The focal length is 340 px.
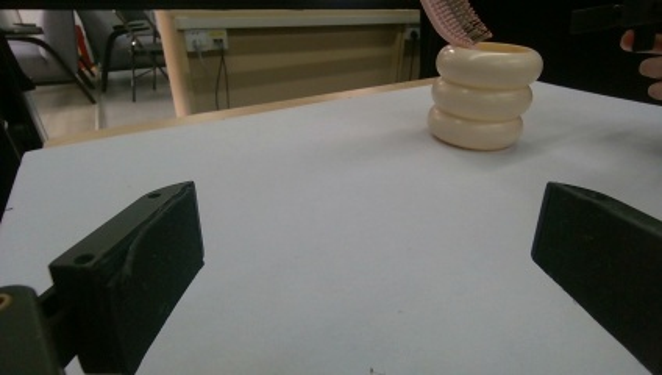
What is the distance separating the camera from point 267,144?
368 mm

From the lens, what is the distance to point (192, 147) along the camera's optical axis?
0.355 metres

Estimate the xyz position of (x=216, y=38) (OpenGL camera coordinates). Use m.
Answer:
(-0.486, 0.633, -1.427)

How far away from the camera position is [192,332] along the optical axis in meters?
0.164

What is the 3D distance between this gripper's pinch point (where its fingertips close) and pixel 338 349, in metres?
0.088

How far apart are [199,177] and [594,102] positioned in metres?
0.590

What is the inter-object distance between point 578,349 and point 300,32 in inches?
64.26

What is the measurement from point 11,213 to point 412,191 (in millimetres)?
307

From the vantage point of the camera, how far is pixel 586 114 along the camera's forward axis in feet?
1.553

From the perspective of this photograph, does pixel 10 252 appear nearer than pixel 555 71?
Yes

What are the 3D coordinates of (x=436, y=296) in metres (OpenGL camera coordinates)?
(0.059, -0.060, -0.188)

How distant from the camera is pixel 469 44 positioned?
0.340m

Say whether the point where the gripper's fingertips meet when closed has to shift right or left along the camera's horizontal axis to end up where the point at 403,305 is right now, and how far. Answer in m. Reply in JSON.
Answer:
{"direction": "right", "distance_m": 0.029}

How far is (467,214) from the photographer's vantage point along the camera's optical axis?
259 millimetres

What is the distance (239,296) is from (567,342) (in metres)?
0.168

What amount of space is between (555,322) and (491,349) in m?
0.043

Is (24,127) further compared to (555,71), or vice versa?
(24,127)

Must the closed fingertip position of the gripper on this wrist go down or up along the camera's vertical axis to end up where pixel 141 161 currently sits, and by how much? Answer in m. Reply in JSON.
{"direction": "up", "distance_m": 0.027}

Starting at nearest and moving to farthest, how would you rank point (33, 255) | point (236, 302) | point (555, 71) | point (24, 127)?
point (236, 302)
point (33, 255)
point (555, 71)
point (24, 127)

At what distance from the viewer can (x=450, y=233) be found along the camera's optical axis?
23.8 centimetres

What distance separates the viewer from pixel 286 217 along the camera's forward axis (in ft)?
0.820

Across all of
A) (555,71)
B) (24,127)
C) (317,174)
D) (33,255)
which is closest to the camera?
(33,255)

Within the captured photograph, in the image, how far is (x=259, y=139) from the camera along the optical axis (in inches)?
14.90

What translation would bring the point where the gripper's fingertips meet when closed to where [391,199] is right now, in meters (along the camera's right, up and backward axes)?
(0.039, -0.007, -0.165)

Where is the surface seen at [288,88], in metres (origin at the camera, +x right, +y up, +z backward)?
(-0.210, 0.484, -1.650)

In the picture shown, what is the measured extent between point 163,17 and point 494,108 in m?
1.428

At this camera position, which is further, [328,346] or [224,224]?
[224,224]
